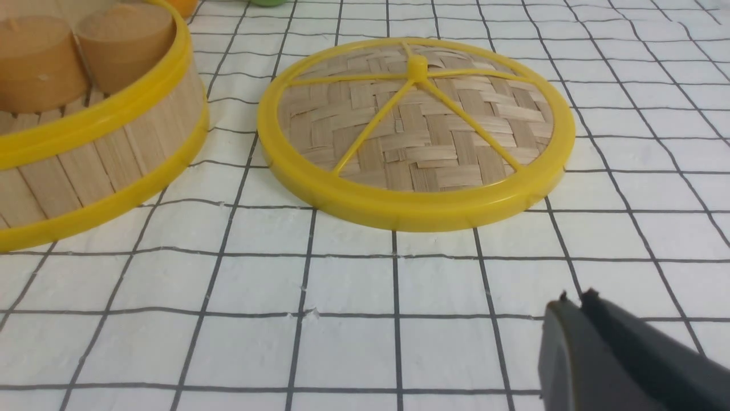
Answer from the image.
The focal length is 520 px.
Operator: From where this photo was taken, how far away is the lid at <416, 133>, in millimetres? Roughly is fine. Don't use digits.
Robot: three hundred thirty-six millimetres
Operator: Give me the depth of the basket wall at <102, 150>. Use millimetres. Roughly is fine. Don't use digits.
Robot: two hundred ninety-six millimetres
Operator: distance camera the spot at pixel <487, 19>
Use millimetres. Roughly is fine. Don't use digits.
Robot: five hundred fifteen millimetres
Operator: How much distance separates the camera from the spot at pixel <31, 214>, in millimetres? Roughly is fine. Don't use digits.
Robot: two hundred ninety-three millimetres
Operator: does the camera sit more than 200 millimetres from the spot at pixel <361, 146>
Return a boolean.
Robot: true
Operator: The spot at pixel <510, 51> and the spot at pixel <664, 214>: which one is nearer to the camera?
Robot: the spot at pixel <664, 214>
